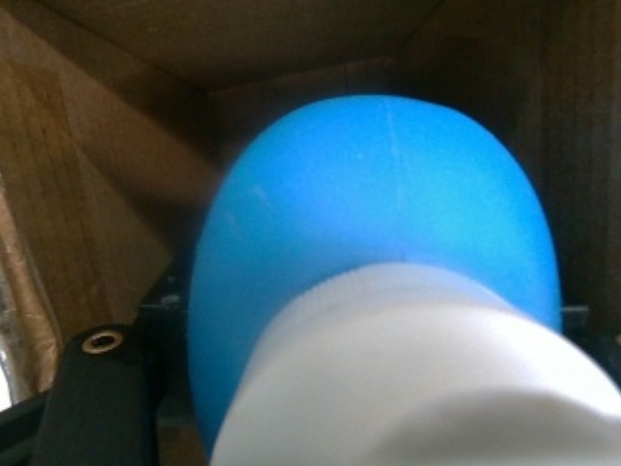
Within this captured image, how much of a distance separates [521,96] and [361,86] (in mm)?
118

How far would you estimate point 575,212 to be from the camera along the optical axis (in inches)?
3.02

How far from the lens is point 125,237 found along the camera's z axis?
0.315ft

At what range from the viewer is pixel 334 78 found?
0.649ft

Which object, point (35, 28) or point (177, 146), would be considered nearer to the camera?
point (35, 28)

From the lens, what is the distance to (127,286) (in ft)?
0.298

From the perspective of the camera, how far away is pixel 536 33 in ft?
0.271

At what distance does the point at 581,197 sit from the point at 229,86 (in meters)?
0.155

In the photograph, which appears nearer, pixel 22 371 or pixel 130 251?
pixel 22 371

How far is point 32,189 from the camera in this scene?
70 millimetres

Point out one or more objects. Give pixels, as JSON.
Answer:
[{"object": "blue bottle", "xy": [375, 224]}]

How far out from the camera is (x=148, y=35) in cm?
10.5

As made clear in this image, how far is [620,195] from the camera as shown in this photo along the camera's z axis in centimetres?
6.7

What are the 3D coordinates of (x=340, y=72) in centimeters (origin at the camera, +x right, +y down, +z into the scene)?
(1.4, -7.5, 19.6)

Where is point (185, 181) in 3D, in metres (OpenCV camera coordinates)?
(-0.043, -0.018, 0.143)

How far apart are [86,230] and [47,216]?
0.012m

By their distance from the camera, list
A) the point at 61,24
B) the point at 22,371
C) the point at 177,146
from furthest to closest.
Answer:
the point at 177,146
the point at 61,24
the point at 22,371

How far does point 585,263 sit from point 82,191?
0.314 feet
